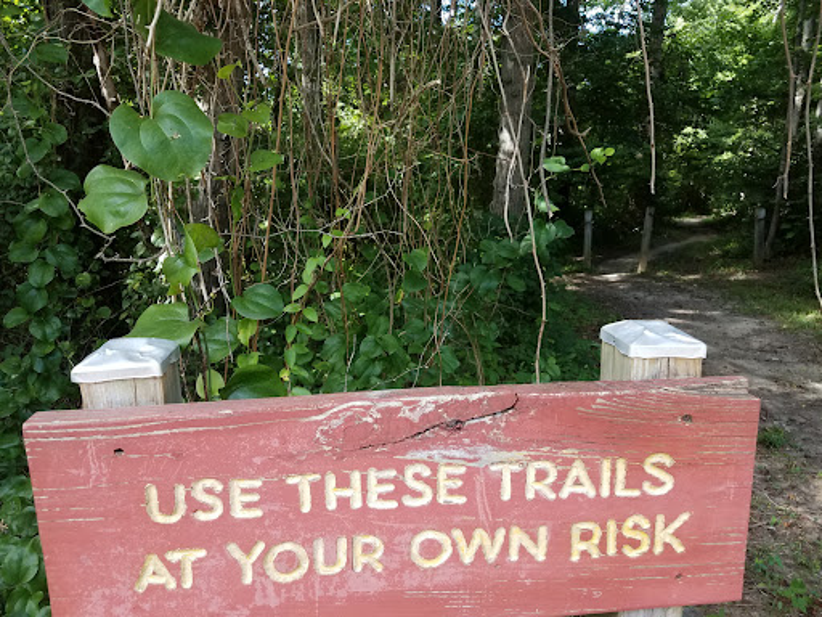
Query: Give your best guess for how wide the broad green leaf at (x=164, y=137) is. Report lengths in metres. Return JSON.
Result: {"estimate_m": 0.093}
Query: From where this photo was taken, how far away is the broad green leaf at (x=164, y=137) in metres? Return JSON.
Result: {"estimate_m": 0.869}
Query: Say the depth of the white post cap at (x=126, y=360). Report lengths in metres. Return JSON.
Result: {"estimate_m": 0.900}
